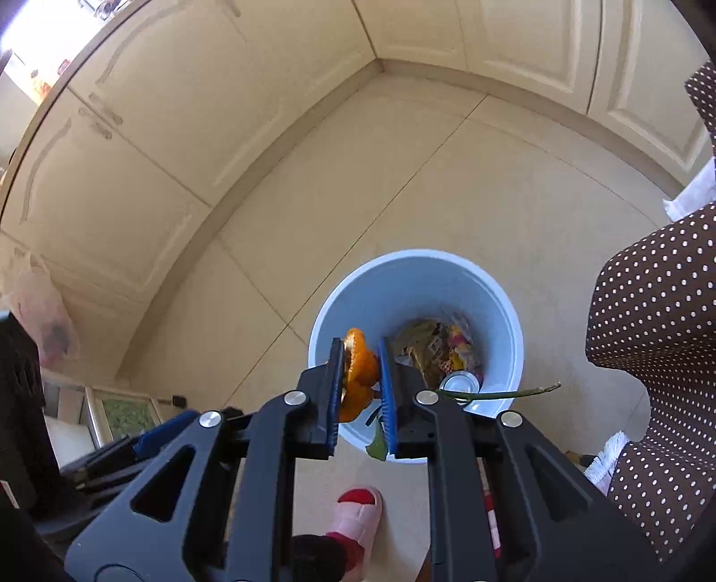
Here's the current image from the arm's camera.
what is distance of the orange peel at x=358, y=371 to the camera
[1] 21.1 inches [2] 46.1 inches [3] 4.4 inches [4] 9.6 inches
3
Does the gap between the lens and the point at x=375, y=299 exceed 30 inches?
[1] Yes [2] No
2
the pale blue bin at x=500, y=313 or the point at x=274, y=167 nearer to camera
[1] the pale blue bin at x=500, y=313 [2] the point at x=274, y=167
1
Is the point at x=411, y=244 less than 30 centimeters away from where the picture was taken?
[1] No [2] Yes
1
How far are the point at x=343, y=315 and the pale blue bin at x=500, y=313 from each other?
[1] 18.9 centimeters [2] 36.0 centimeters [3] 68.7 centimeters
1
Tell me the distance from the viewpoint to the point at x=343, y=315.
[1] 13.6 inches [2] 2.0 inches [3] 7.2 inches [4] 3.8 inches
1
